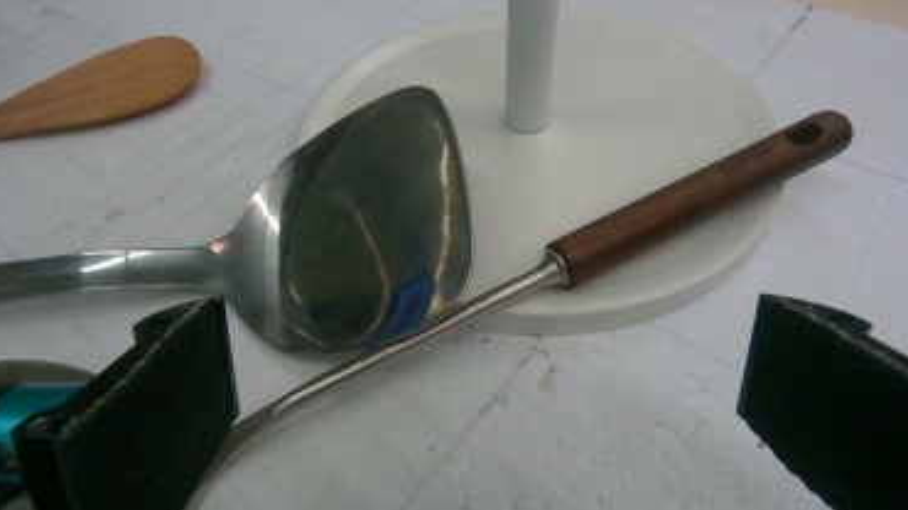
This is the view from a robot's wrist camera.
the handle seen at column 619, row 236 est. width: 1.5 centimetres
